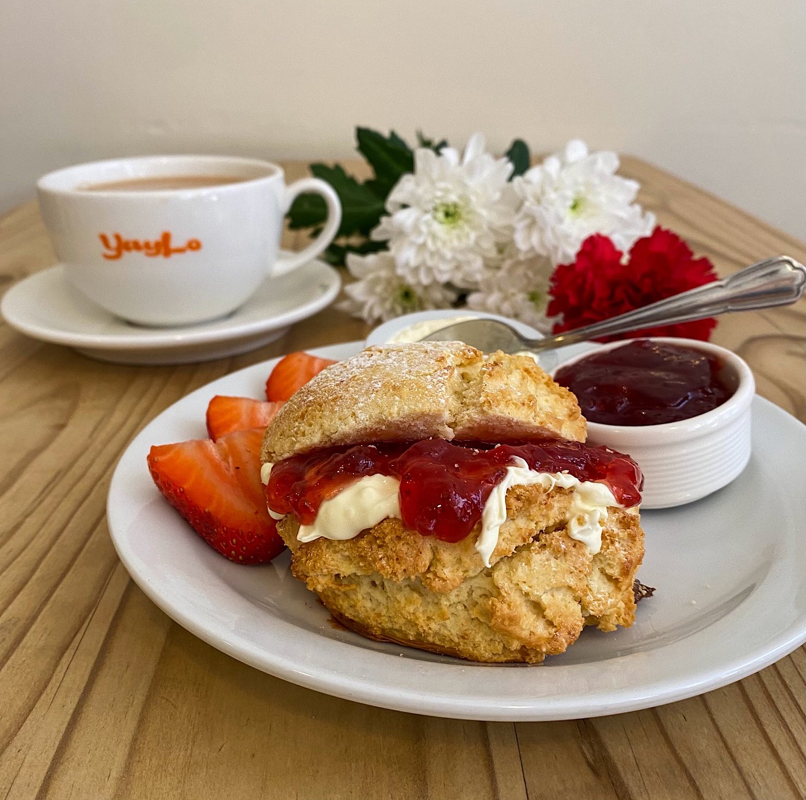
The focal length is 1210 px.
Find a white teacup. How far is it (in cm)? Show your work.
Location: (175, 233)
Edges: (52, 235), (337, 228)
Apparent size = sqrt((337 - 52)^2 + (235 - 228)^2) = 285 px
Physical size: about 10.3 cm
Depth = focal length * physical size / apparent size = 1210 * 10.3 / 285 = 43.7 cm
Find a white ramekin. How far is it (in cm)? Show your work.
Location: (689, 439)
Edges: (642, 470), (753, 388)
Apparent size = sqrt((753 - 642)^2 + (470 - 388)^2) = 138 px
Physical size: about 3.7 cm
Depth = focal length * physical size / apparent size = 1210 * 3.7 / 138 = 32.4 cm
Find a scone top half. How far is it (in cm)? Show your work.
Location: (423, 400)
Edges: (280, 409), (570, 393)
Apparent size = sqrt((570 - 280)^2 + (409 - 393)^2) = 290 px
Physical size: about 6.9 cm
Depth = focal length * physical size / apparent size = 1210 * 6.9 / 290 = 28.8 cm
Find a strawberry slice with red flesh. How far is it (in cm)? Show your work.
Location: (220, 493)
Edges: (179, 443), (270, 560)
Apparent size = sqrt((270 - 179)^2 + (560 - 443)^2) = 148 px
Physical size: about 3.8 cm
Depth = focal length * physical size / apparent size = 1210 * 3.8 / 148 = 31.1 cm
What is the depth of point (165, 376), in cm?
43.2
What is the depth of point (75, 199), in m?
0.417
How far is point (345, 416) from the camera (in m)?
0.278
